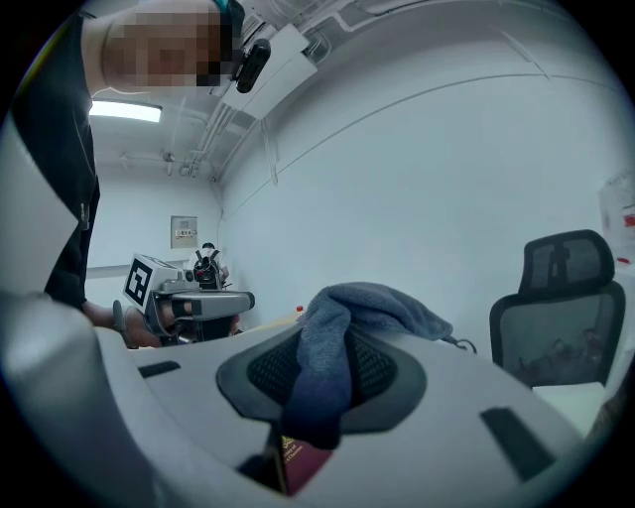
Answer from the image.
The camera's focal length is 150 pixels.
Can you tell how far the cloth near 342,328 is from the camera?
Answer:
around 0.08 m
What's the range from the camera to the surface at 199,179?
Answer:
around 2.27 m
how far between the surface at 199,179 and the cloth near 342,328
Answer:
around 3.52 m
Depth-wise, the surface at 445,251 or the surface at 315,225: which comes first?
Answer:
the surface at 445,251
